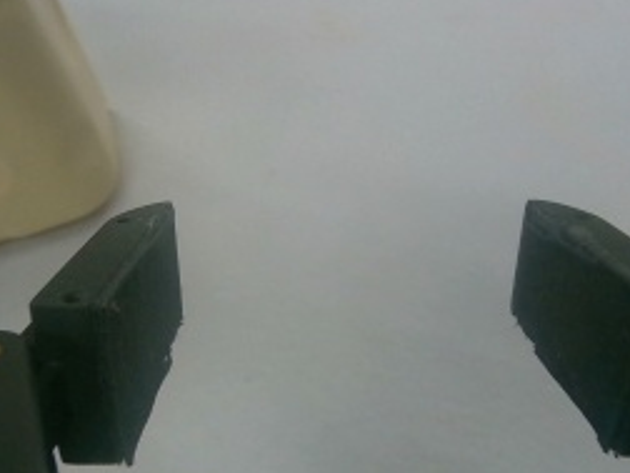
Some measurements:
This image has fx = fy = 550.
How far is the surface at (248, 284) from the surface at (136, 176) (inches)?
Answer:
2.9
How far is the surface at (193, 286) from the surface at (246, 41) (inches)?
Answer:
5.4
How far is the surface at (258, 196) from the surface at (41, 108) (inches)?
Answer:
3.3
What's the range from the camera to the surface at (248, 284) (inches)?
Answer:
7.7
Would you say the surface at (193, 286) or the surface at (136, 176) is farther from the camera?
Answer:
surface at (136, 176)
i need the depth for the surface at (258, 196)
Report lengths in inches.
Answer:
8.6
